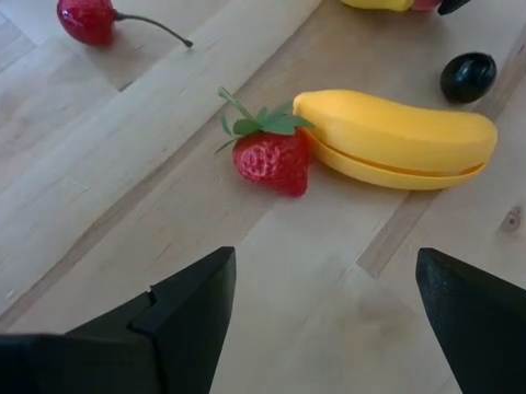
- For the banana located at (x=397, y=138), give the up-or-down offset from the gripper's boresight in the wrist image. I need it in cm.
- Jog 3.1 centimeters up.
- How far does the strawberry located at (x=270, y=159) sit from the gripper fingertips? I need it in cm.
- It's 4.7 centimeters.
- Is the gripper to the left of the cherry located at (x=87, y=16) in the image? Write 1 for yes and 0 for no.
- 0
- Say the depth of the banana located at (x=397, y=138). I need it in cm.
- Roughly 14.0 centimeters from the viewpoint.
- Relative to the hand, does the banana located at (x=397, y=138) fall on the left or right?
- I'd say right.
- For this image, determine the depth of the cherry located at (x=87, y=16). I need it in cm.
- Depth: 15.1 centimeters.
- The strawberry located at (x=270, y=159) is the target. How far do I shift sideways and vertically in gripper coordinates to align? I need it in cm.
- Go 2.0 centimeters left and 2.4 centimeters up.
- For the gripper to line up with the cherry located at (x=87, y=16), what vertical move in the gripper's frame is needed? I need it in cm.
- 7.8 centimeters up relative to the gripper axis.
